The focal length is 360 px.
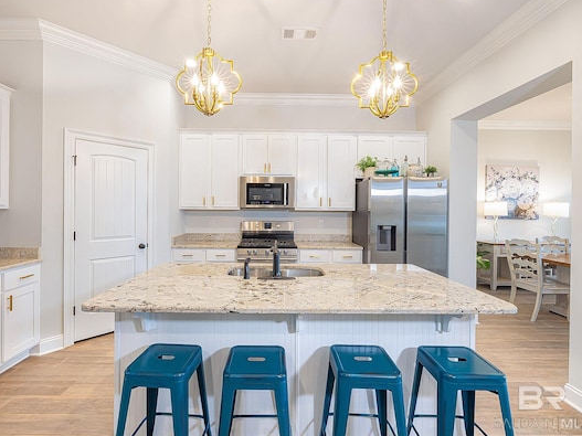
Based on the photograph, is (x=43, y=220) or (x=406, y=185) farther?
(x=406, y=185)

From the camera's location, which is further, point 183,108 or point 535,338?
point 183,108

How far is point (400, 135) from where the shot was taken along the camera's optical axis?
4.80 meters

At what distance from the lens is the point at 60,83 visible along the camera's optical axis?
3.26 metres

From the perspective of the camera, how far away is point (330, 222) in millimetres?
5094

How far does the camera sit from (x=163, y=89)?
13.6 ft

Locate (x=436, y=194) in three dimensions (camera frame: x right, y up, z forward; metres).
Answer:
(1.67, 0.26, 4.24)

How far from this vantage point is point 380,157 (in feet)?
15.6

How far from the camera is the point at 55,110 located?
127 inches

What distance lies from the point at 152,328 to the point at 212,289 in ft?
1.35

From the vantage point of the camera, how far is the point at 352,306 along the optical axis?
168cm

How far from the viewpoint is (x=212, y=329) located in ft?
6.52

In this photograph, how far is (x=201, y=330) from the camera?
1986 millimetres

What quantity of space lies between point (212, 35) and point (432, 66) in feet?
8.00

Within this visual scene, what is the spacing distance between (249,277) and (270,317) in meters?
0.37

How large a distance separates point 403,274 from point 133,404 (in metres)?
1.88

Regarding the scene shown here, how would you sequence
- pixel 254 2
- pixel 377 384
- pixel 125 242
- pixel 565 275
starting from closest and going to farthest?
pixel 377 384 < pixel 254 2 < pixel 125 242 < pixel 565 275

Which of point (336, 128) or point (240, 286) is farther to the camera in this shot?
point (336, 128)

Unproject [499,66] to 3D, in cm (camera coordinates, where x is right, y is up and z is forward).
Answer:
(189, 138, 339)

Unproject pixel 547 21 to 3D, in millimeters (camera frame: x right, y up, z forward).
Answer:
(1919, 1476, 2821)

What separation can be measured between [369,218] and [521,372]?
6.60ft

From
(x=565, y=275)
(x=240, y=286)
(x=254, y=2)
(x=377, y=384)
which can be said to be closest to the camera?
(x=377, y=384)

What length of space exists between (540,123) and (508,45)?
382cm
